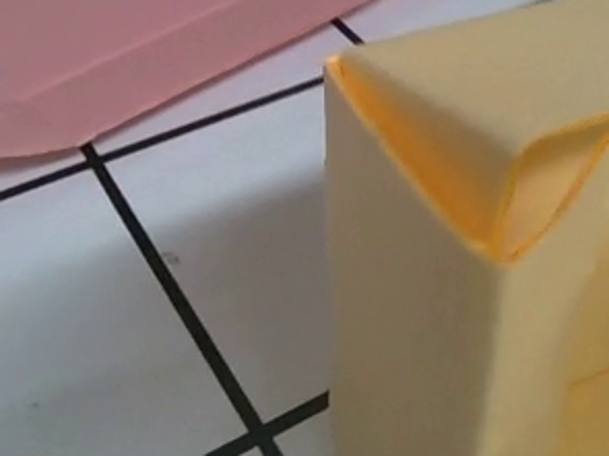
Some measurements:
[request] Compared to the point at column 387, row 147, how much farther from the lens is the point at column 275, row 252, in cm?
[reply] Roughly 11.4 centimetres
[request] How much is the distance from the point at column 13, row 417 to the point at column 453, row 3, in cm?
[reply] Roughly 20.7 centimetres
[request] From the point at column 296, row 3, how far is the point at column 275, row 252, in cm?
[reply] Roughly 11.2 centimetres
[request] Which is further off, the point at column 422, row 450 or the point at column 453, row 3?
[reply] The point at column 453, row 3
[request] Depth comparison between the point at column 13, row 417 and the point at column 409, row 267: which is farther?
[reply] The point at column 13, row 417
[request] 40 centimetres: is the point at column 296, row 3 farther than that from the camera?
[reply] No
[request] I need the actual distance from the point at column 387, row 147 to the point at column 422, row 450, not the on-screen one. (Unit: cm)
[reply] Roughly 4.9 centimetres
